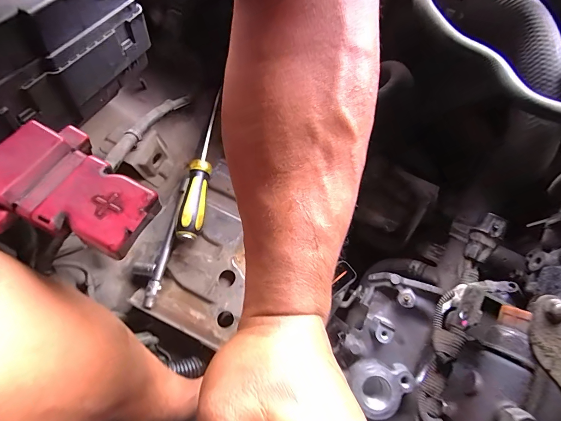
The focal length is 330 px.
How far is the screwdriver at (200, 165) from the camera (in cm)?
44.6
